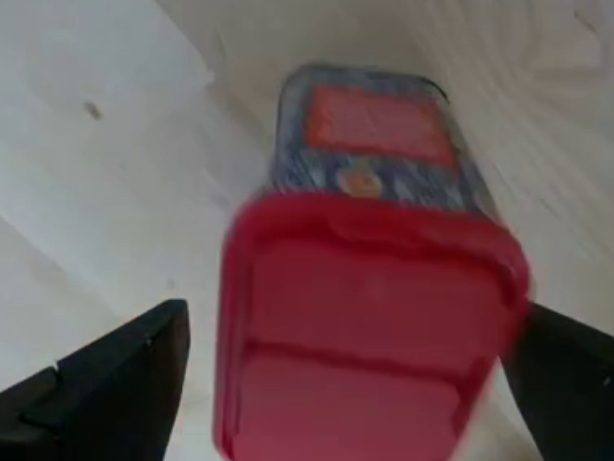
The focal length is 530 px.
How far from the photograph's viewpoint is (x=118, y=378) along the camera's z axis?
73 millimetres

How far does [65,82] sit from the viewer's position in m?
0.146

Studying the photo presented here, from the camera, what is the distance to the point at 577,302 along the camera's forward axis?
18.2 cm

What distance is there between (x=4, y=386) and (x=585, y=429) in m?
0.222

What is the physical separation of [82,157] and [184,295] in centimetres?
5.9

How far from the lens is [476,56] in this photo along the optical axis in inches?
5.46

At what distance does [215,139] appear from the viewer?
15.4 centimetres

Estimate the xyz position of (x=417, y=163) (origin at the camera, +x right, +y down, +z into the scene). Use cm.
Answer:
(2.0, -1.2, 9.8)

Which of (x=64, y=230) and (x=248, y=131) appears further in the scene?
(x=64, y=230)

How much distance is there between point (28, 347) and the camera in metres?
0.205

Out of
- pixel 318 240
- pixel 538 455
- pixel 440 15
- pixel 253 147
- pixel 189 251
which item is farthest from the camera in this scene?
pixel 538 455

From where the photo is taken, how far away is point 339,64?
0.141m

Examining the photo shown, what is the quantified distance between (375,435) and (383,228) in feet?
0.141

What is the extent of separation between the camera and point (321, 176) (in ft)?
0.285

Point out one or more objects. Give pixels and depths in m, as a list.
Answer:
- red-lidded spice bottle (367, 331): 0.085 m

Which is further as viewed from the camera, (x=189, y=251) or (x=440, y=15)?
(x=189, y=251)

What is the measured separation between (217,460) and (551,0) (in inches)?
8.70

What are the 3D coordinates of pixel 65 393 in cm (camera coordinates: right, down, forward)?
(-3.1, 2.1, 6.6)
